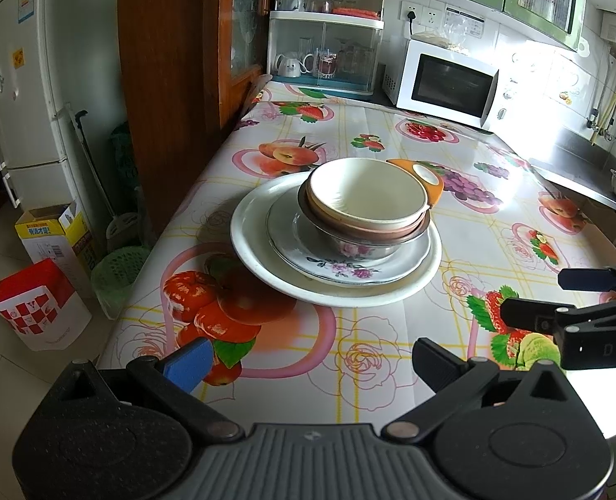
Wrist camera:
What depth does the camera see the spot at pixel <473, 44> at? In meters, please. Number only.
0.929
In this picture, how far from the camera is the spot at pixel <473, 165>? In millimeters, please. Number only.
598
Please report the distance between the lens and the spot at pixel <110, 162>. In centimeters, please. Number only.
107.9
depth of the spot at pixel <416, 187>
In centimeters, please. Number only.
29.1
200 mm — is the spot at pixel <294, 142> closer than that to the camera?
No.
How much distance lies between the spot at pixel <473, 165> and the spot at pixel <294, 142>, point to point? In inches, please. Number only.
15.5
